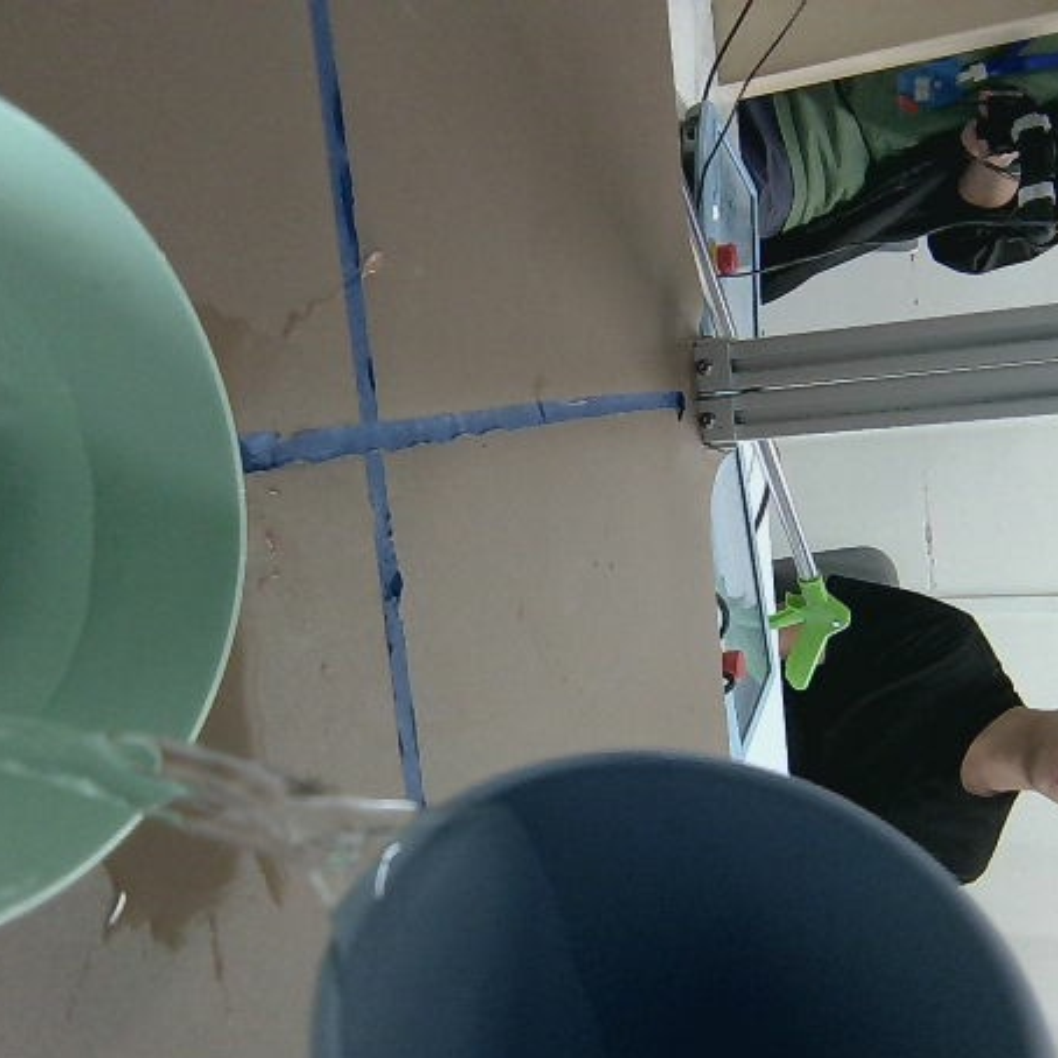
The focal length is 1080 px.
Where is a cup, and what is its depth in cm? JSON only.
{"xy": [686, 958], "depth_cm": 17.6}
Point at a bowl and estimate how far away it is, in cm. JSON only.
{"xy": [199, 464], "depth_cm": 20.0}
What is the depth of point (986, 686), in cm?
156.2
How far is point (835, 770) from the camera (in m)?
1.601
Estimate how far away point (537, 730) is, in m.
0.434
